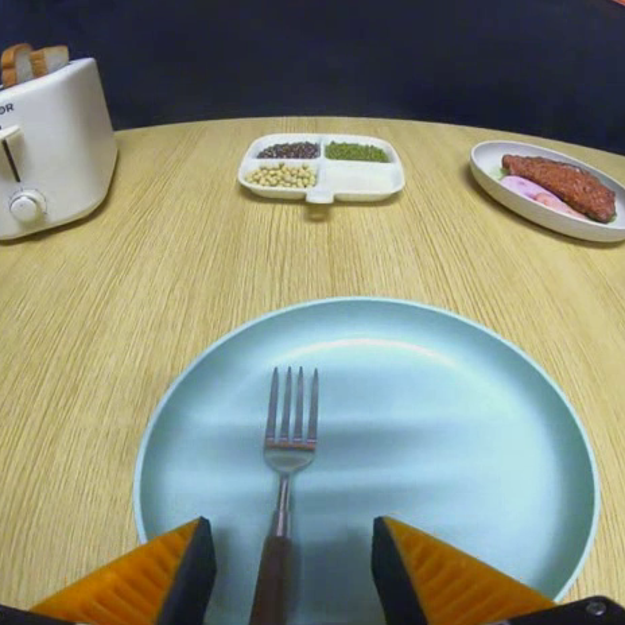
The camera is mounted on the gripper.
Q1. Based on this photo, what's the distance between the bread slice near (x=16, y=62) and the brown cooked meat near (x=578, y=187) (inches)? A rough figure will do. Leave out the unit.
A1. 23

